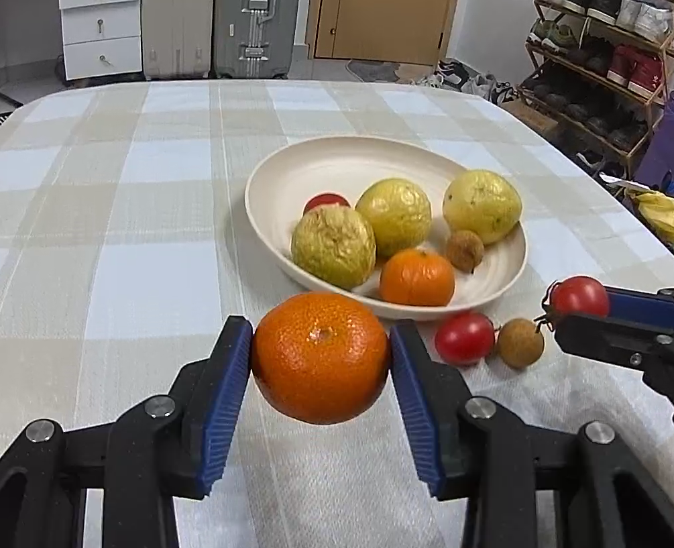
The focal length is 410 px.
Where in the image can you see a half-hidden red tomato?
(326, 201)

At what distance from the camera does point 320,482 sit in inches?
7.10

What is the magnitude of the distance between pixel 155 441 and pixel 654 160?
1.77 meters

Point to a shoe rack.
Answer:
[606,22]

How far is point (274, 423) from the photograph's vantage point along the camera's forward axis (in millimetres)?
200

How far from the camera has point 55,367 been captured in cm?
18.9

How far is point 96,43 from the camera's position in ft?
4.98

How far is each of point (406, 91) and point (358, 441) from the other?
51.6 centimetres

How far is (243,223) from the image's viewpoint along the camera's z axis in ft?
1.02

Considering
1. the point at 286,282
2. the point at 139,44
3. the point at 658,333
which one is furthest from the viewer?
the point at 139,44

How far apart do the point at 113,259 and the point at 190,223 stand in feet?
0.22

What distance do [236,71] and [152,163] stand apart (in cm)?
179.5

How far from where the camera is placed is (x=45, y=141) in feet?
1.16

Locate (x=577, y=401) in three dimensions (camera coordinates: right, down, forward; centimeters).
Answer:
(13.7, 7.7, 19.9)

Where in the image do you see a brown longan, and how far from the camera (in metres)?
(520,342), 0.198 metres

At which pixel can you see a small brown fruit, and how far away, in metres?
(465, 250), 0.274 metres

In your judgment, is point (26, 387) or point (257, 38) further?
point (257, 38)

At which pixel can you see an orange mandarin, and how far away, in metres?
(321,367), 0.096 metres

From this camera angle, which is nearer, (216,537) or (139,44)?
(216,537)

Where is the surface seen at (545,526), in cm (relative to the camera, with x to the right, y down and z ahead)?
(9.4, 11.7, 14.4)

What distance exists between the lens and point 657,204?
2.626ft

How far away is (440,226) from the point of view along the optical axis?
319 millimetres

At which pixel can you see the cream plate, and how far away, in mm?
[331,156], 365 mm
